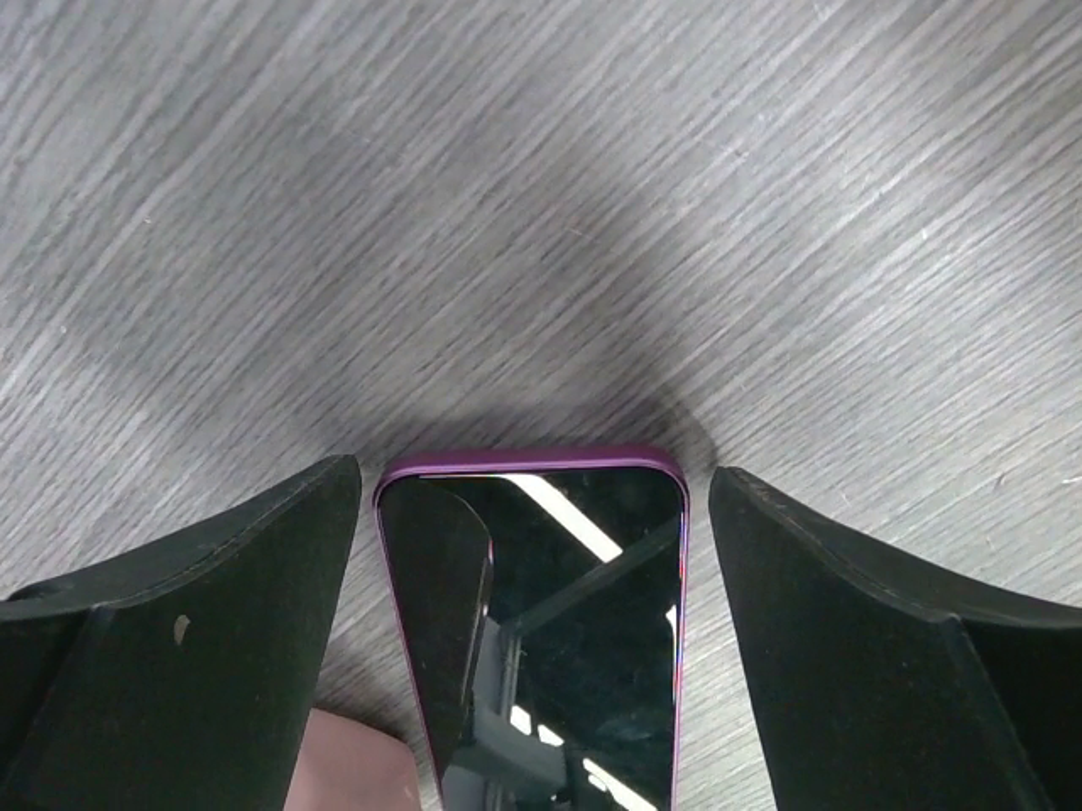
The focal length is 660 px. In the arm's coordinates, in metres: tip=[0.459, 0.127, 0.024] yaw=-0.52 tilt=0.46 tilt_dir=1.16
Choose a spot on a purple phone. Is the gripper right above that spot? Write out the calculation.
Purple phone: pixel (535, 561)
Spot straight below the gripper: (531, 484)
Gap right in the image ≈ 0.002 m
Gap up in the image ≈ -0.021 m
Image right, in the arm's axes = (cos(yaw), sin(yaw)) = (cos(-0.52), sin(-0.52)) = (0.868, -0.497)
Image up, in the arm's axes = (-sin(yaw), cos(yaw)) = (0.497, 0.868)
Move = gap right × image right + gap up × image up = 0.002 × (0.868, -0.497) + (-0.021) × (0.497, 0.868) = (-0.009, -0.019) m
Target = tip + move = (0.459, 0.127) + (-0.009, -0.019) = (0.450, 0.108) m
Length of the move = √((-0.009)² + (-0.019)²) = 0.021 m
Lined up (within 0.02 m)? 0.021 ≥ 0.02, so no
